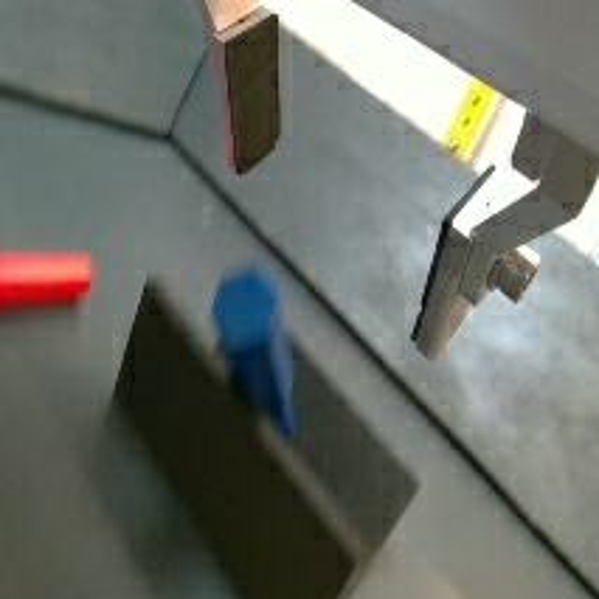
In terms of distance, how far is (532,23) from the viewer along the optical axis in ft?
0.205

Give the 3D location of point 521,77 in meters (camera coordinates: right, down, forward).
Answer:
(0.033, -0.025, 0.065)

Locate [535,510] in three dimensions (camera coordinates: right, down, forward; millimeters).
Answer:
(177, 118, 321)

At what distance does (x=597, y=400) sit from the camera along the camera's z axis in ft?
1.141

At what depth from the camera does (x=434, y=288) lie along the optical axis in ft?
0.373

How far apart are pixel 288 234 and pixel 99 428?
28.4 cm

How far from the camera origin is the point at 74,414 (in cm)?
18.5

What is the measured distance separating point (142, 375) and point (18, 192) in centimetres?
15.9

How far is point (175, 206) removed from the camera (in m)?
0.397

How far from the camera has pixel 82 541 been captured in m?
0.150

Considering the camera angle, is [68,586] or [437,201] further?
[437,201]

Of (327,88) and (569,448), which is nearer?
(569,448)

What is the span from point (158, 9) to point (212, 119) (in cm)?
10.5

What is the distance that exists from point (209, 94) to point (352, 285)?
260 mm

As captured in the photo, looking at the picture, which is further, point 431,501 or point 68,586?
point 431,501

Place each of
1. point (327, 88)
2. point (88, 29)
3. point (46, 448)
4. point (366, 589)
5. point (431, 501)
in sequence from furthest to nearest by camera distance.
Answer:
point (327, 88)
point (88, 29)
point (431, 501)
point (366, 589)
point (46, 448)

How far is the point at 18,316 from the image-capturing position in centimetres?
20.8

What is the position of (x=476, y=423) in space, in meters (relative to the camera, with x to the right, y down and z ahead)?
(0.143, 0.075, 0.351)

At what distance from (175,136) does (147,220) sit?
19.2cm

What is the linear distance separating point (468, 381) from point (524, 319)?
2.77 inches

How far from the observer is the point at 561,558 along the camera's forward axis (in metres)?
0.309

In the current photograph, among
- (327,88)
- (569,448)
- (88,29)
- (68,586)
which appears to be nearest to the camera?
(68,586)

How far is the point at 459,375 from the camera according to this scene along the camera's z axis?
36.8 cm
